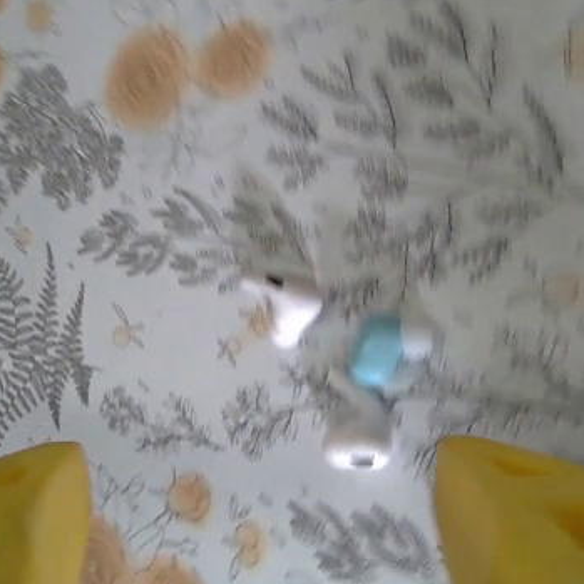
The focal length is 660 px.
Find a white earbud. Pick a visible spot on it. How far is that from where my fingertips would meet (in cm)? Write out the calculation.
Where the fingertips would meet: at (262, 472), depth ≈ 9.3 cm
White earbud: at (295, 303), depth ≈ 20.8 cm
Forward = object depth − fingertip depth = 20.8 − 9.3 = 11.5 cm
Right of the fingertips ≈ 1.2 cm
Down from the fingertips ≈ -1.0 cm
Total distance = √(forward² + right² + down²) = √(11.5² + 1.2² + (-1.0)²) = 11.6 cm
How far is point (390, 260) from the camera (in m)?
0.207
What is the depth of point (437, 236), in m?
0.200
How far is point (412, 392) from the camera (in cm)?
19.8
